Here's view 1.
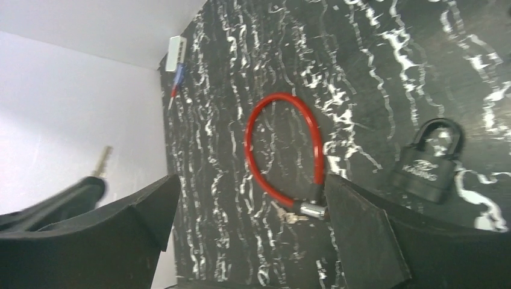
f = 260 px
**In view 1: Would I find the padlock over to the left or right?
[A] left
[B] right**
[B]

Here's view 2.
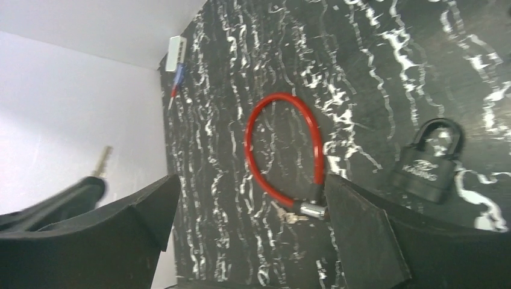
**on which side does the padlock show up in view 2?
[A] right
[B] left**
[A]

